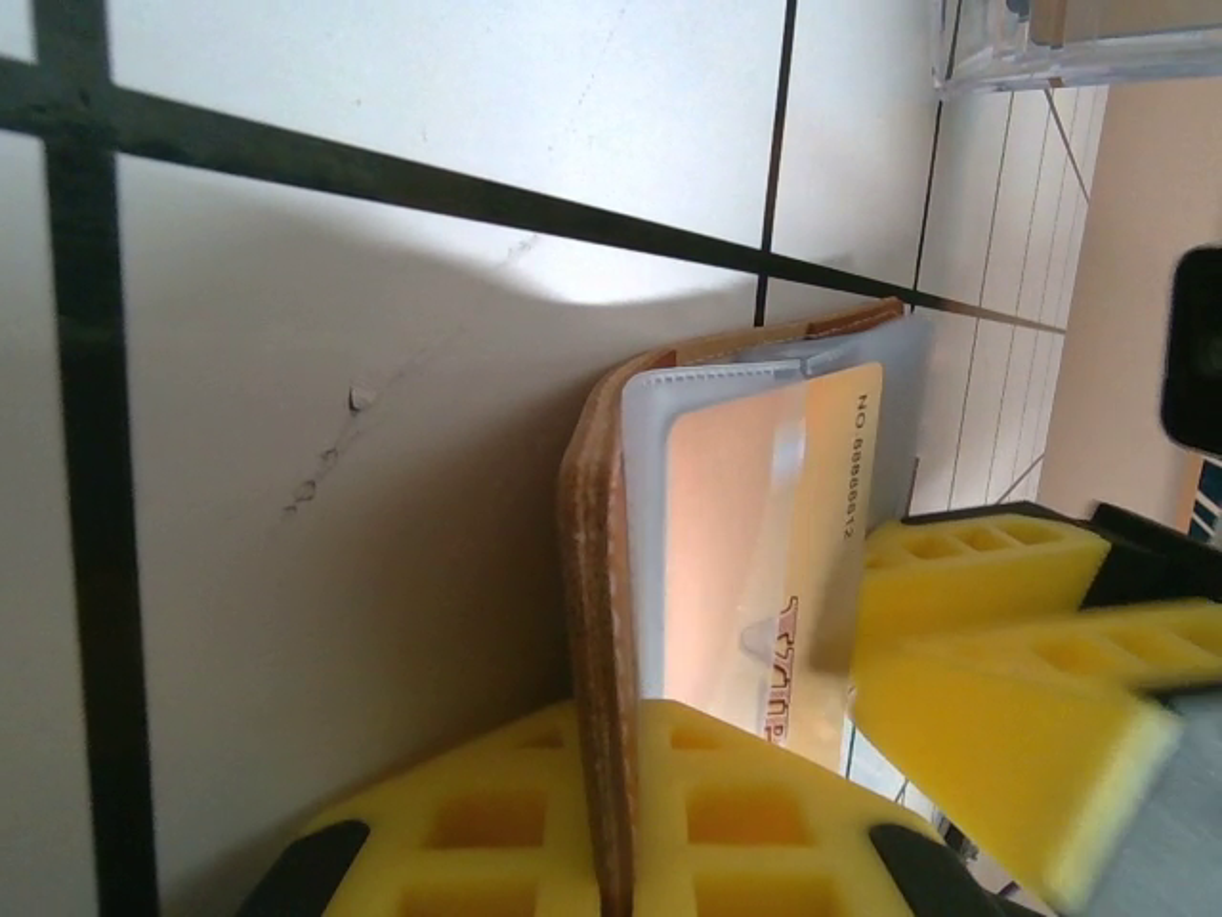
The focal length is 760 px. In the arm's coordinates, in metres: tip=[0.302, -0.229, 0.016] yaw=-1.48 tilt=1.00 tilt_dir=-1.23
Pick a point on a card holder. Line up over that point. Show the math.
Card holder: at (594, 574)
Spot straight below the gripper: (565, 717)
Offset right in the image ≈ -0.021 m, after correcting for the viewing angle (in raw pixels, the point is right of the landing spot)
Offset up in the image ≈ 0.032 m
Image right, in the arm's axes = (cos(yaw), sin(yaw)) = (cos(-1.48), sin(-1.48)) = (0.091, -0.996)
Image up, in the arm's axes = (-sin(yaw), cos(yaw)) = (0.996, 0.091)
Move = offset right × image right + offset up × image up = -0.021 × (0.091, -0.996) + 0.032 × (0.996, 0.091) = (0.030, 0.024) m
Target = tip + move = (0.302, -0.229) + (0.030, 0.024) = (0.332, -0.205) m
Length of the move = √(0.030² + 0.024²) = 0.038 m
Lined up to begin with (within 0.02 m)? 0.038 ≥ 0.02, so no
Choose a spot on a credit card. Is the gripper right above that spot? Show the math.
Credit card: at (757, 516)
Spot straight below the gripper: (565, 717)
Offset right in the image ≈ 0.024 m
Offset up in the image ≈ 0.024 m
Image right, in the arm's axes = (cos(yaw), sin(yaw)) = (cos(-1.48), sin(-1.48)) = (0.091, -0.996)
Image up, in the arm's axes = (-sin(yaw), cos(yaw)) = (0.996, 0.091)
Move = offset right × image right + offset up × image up = 0.024 × (0.091, -0.996) + 0.024 × (0.996, 0.091) = (0.026, -0.022) m
Target = tip + move = (0.302, -0.229) + (0.026, -0.022) = (0.328, -0.251) m
Length of the move = √(0.026² + (-0.022)²) = 0.034 m
Lined up (within 0.02 m)? 0.034 ≥ 0.02, so no
